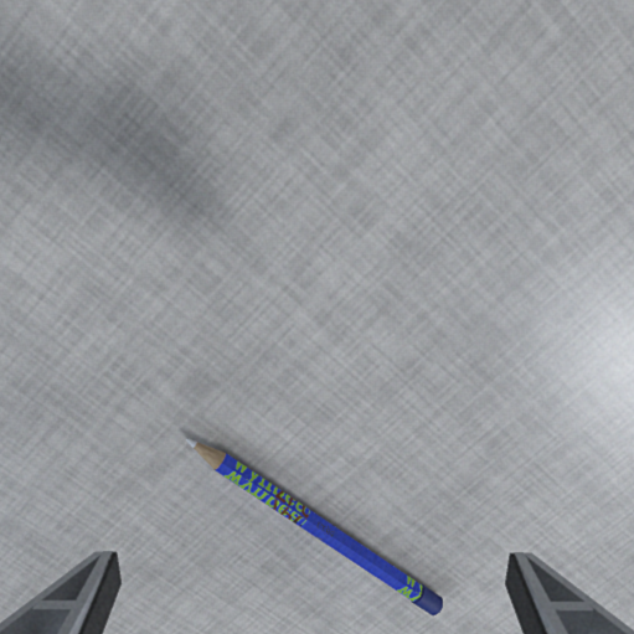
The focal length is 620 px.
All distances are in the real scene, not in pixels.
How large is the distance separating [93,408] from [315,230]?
9.3 cm

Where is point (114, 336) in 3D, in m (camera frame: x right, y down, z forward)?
(-0.063, 0.006, 0.192)

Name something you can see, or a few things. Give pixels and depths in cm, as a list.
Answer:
- pencil [319, 527]: 21.0 cm

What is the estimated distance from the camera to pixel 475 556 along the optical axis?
225mm

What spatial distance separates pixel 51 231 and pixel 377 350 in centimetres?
10.4

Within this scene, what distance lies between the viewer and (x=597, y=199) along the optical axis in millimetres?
181

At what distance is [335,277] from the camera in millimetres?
187

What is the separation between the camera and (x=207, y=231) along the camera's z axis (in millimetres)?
181

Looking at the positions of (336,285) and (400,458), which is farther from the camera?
(400,458)

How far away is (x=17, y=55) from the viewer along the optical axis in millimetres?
164

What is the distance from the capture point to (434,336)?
195 millimetres

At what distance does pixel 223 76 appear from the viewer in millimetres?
167

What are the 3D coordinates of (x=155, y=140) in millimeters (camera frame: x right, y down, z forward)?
(-45, -49, 172)

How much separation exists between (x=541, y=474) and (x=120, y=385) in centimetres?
14.5

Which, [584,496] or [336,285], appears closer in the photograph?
[336,285]

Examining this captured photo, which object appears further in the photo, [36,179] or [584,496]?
[584,496]

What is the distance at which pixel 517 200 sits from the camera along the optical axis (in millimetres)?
180

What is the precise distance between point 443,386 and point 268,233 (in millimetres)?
75
